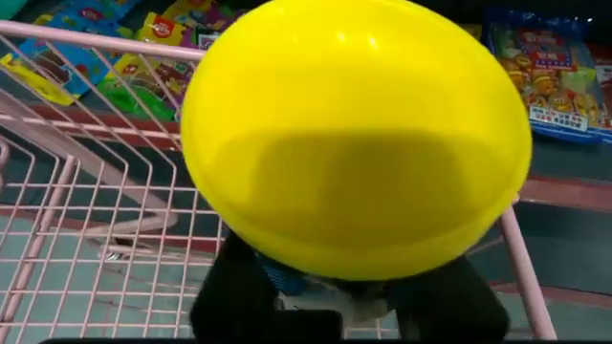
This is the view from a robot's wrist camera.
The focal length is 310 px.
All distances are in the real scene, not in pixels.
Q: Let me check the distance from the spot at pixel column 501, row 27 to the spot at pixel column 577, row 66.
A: About 12.0 centimetres apart.
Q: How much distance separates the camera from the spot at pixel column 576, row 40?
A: It's about 47.1 centimetres away.
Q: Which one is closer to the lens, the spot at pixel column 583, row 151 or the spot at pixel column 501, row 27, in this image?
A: It looks like the spot at pixel column 583, row 151 is nearer.
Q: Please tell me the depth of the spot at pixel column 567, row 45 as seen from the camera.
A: Around 46.5 centimetres.
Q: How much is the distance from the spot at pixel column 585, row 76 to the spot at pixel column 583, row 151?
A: About 12.1 centimetres, straight-line.
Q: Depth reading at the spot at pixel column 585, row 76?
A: 44.1 centimetres or so.
